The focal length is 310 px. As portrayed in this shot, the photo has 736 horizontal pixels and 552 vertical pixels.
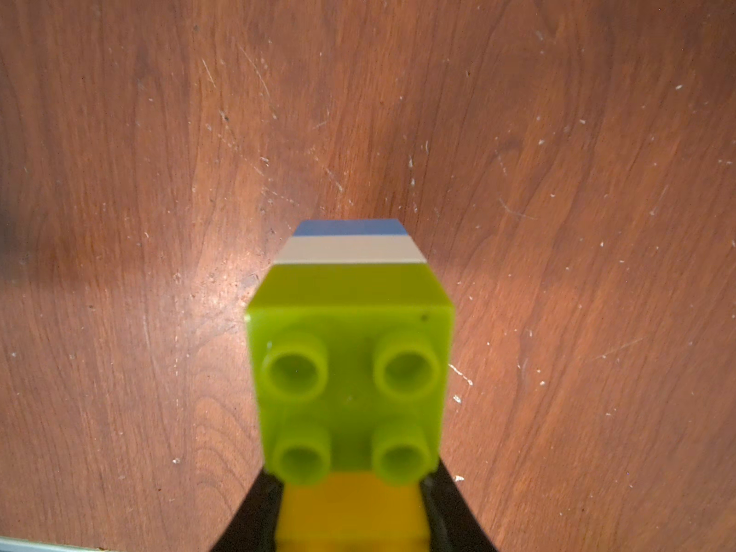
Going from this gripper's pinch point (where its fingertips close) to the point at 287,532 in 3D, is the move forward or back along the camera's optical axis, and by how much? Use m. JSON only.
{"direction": "back", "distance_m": 0.037}

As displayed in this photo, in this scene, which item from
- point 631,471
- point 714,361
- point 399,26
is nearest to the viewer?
point 399,26

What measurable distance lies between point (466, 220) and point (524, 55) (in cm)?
6.3

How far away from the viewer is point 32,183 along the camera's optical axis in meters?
0.14

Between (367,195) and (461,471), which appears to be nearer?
(367,195)

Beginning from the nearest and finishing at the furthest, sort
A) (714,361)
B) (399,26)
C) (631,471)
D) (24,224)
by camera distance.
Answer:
(399,26)
(24,224)
(714,361)
(631,471)

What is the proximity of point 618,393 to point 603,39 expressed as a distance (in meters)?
0.16

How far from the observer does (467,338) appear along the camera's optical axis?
0.16 meters

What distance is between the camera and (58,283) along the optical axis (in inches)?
5.92

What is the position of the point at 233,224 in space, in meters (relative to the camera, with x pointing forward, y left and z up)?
(0.143, 0.063, 0.023)

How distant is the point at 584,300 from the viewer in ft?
0.51

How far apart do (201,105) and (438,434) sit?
143 mm

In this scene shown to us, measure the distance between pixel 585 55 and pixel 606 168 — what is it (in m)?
0.04

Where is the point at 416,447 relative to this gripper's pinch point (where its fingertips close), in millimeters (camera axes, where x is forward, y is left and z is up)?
(-36, -10, 19)

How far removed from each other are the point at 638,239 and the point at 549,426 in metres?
0.10

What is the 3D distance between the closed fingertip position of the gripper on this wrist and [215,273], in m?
0.10

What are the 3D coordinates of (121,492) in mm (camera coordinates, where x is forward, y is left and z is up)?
(194, 156, -128)

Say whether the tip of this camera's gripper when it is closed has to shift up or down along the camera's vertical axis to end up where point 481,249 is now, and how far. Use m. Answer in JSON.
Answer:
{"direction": "up", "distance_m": 0.062}

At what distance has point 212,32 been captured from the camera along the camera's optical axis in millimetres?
120

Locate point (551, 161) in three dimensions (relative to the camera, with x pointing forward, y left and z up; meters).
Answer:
(0.135, -0.080, 0.046)

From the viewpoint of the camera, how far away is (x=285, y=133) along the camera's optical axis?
131 millimetres

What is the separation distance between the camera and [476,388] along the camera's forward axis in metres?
0.17

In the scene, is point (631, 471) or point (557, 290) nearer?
point (557, 290)

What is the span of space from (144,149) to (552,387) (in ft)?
0.75

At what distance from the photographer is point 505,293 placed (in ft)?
0.50

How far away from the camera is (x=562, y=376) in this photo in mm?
169

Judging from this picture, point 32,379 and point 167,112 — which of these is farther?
point 32,379
